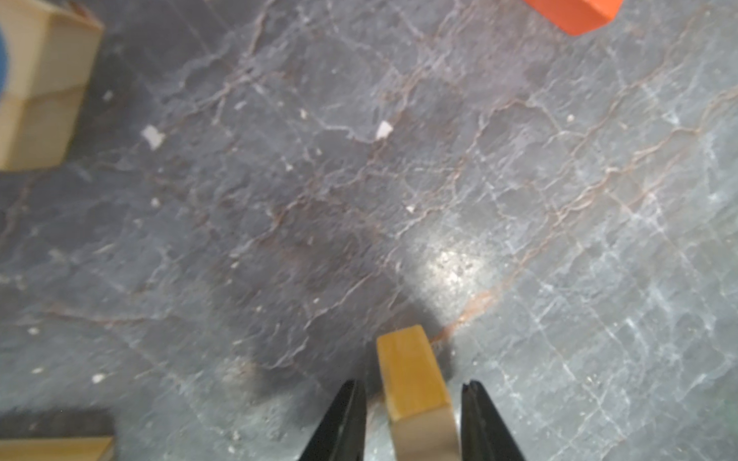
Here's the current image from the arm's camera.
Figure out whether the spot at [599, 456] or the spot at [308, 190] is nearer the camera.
The spot at [308, 190].

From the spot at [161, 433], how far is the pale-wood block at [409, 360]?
69 mm.

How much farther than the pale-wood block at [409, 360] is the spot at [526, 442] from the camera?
26 mm.

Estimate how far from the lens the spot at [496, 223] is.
95 mm.

